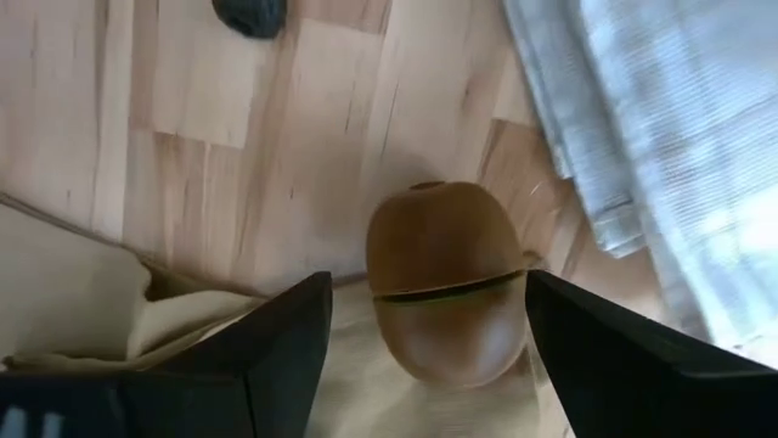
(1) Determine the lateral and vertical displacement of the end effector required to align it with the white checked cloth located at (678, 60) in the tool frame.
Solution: 0.076 m right, 0.059 m up
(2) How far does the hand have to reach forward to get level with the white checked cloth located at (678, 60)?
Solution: 0.034 m
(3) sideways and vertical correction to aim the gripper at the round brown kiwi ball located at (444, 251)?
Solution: 0.003 m right, 0.006 m up
